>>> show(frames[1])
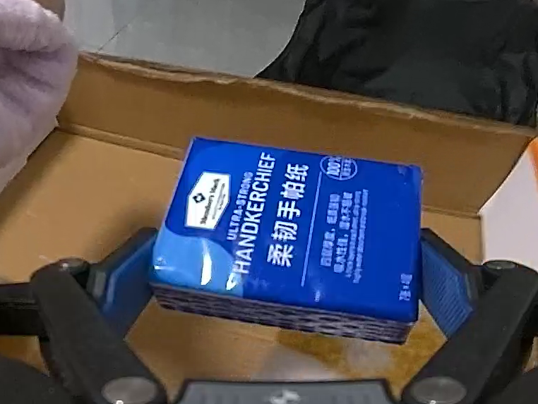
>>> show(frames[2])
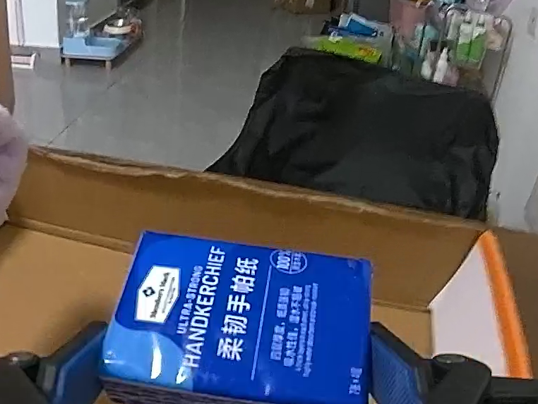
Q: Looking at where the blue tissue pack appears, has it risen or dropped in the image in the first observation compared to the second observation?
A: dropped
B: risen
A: B
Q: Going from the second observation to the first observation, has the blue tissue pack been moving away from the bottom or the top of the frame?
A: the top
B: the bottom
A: B
